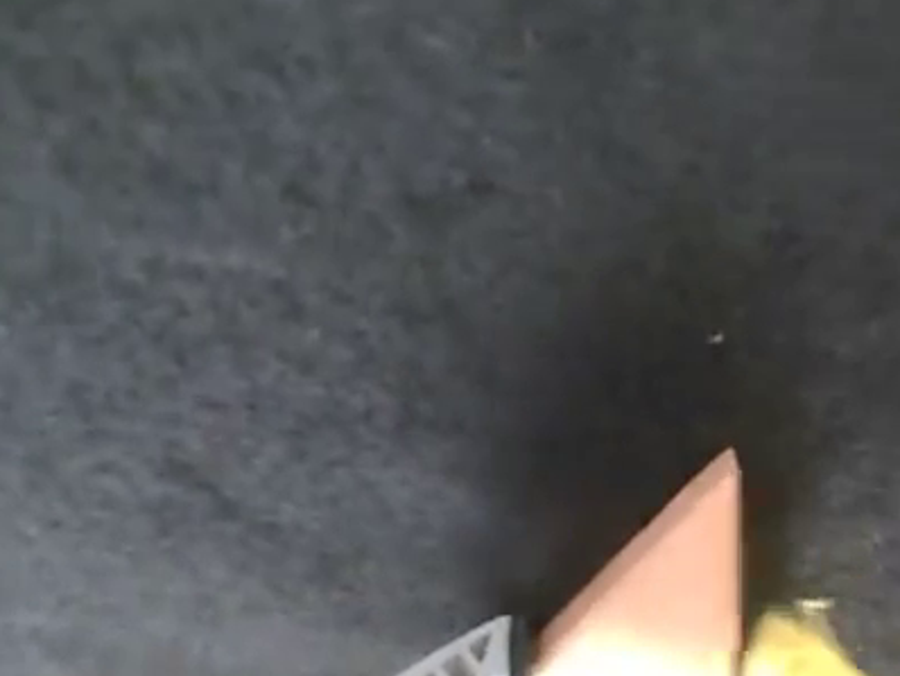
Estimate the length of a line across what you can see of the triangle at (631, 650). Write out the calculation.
Actual size ≈ 2.3 cm
Endpoints: (536, 652), (739, 648)
Size in pixels = √((739 - 536)² + (652 - 648)²) = 203 px
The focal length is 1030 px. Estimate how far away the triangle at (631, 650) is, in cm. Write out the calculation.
Distance from the camera = focal length · actual size / size in pixels = 1030 · 2.3 / 203 = 11.7 cm
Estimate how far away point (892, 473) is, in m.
0.106
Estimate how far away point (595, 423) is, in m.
0.105
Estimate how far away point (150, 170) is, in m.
0.095
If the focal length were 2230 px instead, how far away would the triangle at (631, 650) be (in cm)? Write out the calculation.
Distance from the camera = focal length · actual size / size in pixels = 2230 · 2.3 / 203 = 25.3 cm
